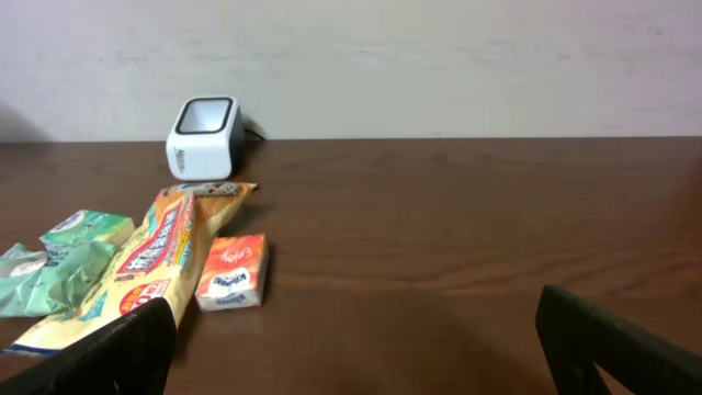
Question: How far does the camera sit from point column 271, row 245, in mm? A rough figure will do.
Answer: approximately 378 mm

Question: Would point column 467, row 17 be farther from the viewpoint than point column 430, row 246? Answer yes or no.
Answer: yes

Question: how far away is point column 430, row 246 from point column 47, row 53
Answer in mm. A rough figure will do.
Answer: approximately 673 mm

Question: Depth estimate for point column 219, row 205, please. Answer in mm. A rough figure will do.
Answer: approximately 362 mm

